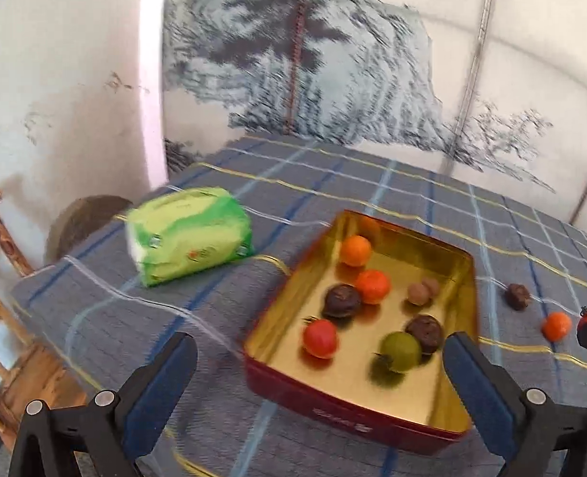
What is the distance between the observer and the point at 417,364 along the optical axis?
0.244 meters

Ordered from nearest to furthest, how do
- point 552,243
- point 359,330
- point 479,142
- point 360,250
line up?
1. point 359,330
2. point 360,250
3. point 552,243
4. point 479,142

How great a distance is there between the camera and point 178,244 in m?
0.291

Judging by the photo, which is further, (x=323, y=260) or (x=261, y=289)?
(x=323, y=260)

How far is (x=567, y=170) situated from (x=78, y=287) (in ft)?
3.818

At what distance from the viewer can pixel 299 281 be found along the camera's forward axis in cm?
28.5

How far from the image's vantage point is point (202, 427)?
18.4 cm

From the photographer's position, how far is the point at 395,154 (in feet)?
2.663

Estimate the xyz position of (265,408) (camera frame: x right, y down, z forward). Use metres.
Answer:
(-0.024, 0.133, 0.204)

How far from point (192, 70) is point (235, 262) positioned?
80.6 centimetres

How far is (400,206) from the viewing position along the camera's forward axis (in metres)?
0.493

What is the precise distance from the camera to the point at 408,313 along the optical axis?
11.66 inches

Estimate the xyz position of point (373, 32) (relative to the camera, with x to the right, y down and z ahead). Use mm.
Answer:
(200, -558, 629)

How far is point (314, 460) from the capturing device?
170 mm

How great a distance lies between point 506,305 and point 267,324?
31.2cm

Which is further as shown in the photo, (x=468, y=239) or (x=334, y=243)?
(x=468, y=239)

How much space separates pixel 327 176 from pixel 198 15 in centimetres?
70.6

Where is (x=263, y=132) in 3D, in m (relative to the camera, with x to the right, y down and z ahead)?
(-0.089, -0.303, 0.800)

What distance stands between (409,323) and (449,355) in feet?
0.580

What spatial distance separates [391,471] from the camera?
6.31 inches

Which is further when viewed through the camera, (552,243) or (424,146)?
(424,146)

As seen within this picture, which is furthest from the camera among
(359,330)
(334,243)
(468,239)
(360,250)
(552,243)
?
(552,243)

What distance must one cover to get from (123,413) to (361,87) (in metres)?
0.851
